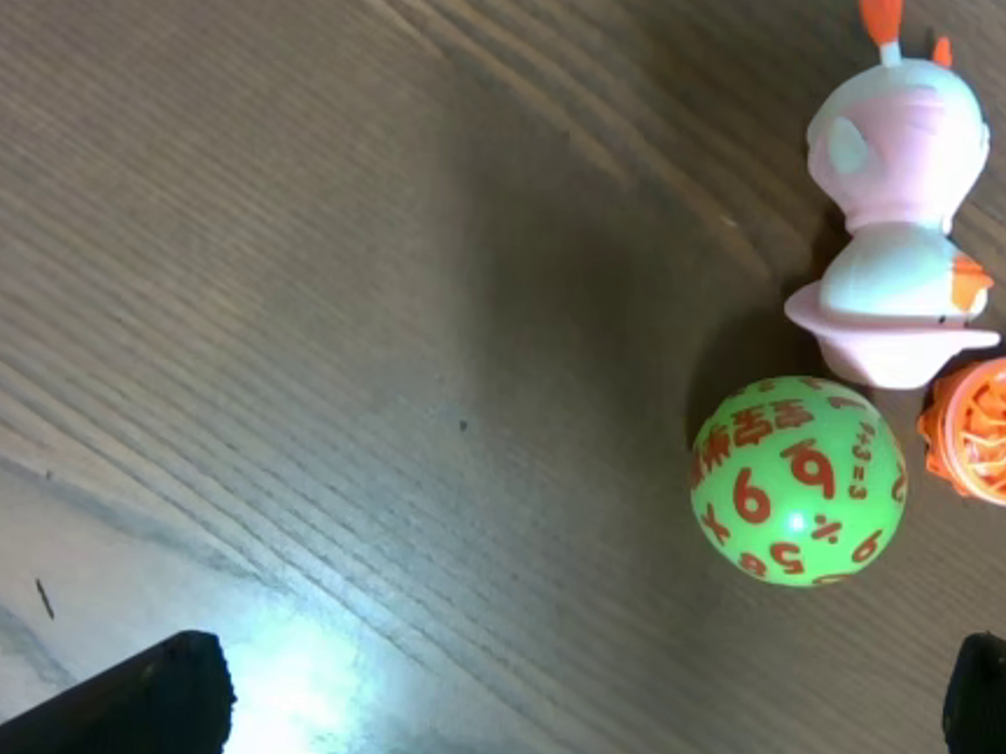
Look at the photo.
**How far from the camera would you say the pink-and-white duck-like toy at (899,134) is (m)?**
The depth is 0.234 metres.

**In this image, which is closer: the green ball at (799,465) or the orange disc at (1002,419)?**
The green ball is closest.

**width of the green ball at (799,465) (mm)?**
About 62 millimetres.

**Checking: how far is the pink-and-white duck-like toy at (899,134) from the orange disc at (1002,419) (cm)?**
Straight line: 10.4 centimetres.

